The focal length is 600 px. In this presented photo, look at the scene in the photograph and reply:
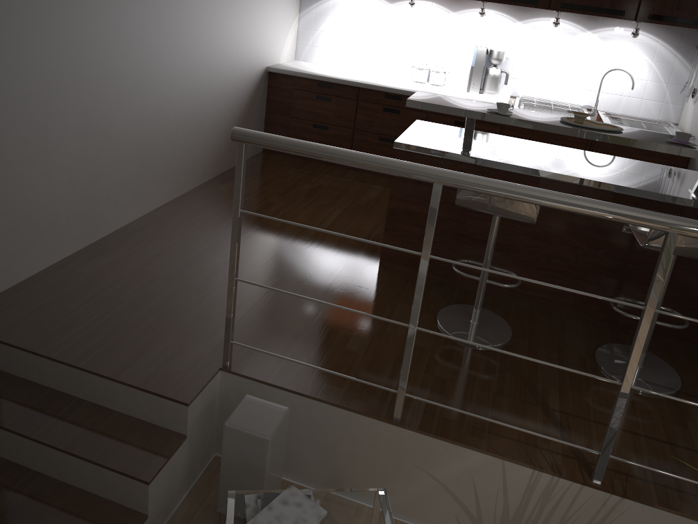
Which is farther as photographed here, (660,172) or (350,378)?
(660,172)

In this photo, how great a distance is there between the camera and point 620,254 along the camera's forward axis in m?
3.23

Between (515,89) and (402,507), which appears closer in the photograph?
(402,507)

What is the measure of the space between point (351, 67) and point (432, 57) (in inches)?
31.2

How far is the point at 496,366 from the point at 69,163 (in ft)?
7.84

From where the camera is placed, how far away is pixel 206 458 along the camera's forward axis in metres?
2.77

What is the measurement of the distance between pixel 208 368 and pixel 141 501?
54 centimetres

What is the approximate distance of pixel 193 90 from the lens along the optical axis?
406cm

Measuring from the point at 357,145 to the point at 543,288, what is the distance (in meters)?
2.34

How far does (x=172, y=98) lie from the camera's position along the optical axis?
3853 millimetres

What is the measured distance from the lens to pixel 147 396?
2.49 meters

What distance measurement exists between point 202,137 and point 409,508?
2.91 meters

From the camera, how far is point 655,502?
7.53 feet

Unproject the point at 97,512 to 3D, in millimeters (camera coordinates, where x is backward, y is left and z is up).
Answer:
(-2332, 908, -891)

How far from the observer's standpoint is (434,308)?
3313 mm

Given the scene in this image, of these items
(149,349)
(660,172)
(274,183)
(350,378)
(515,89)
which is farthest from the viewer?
(515,89)

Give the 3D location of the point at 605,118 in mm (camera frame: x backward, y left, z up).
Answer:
(-4856, -2134, 1182)

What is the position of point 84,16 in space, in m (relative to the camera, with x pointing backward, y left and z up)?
(-2.89, 1.35, 1.24)

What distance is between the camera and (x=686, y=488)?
2.38m

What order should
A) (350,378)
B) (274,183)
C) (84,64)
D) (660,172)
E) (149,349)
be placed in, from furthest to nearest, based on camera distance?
(274,183)
(660,172)
(84,64)
(149,349)
(350,378)

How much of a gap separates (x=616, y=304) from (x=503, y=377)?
3.15 feet

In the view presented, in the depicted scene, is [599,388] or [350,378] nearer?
[350,378]

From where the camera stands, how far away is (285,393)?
2598mm
